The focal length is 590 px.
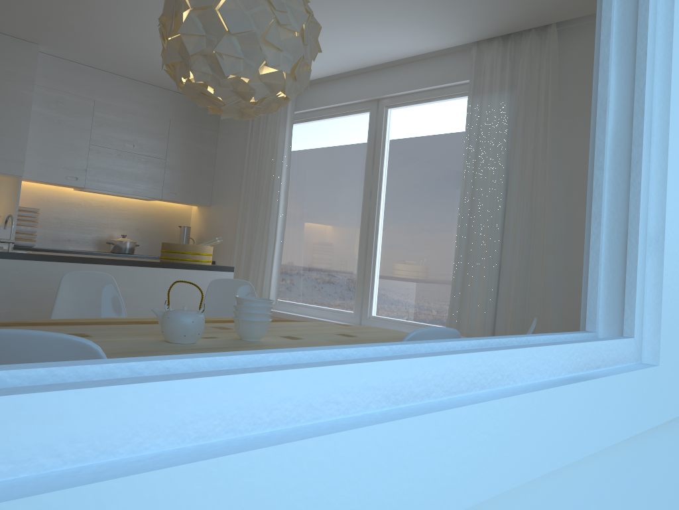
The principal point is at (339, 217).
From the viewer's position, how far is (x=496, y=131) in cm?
402

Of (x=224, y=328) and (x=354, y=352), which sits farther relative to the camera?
(x=224, y=328)

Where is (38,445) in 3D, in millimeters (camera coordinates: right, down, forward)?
(-105, 80, 205)

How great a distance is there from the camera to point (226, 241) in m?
6.26

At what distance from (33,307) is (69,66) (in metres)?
2.92

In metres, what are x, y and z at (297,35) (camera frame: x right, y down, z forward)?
(-0.16, -0.69, 2.23)

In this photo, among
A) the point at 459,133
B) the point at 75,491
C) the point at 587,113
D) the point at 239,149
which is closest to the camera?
the point at 75,491

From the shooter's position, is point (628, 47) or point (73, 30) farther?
point (73, 30)

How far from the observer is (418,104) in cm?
475

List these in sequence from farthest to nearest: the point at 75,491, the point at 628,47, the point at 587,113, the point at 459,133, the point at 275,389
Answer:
the point at 459,133 → the point at 587,113 → the point at 628,47 → the point at 275,389 → the point at 75,491

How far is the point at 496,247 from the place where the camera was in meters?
3.89

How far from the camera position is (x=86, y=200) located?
596 centimetres

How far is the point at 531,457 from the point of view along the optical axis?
0.43 meters

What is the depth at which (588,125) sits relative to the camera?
366 cm

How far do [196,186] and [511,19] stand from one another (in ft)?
12.7

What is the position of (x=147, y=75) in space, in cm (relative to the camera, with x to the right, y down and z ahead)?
(-187, -139, 572)

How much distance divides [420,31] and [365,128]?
1.20 metres

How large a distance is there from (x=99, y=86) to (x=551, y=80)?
4144mm

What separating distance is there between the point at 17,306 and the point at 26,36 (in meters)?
2.67

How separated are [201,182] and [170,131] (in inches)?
25.6

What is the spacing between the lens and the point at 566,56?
3.82 metres

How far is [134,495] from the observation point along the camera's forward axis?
212mm

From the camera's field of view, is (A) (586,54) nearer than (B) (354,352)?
No
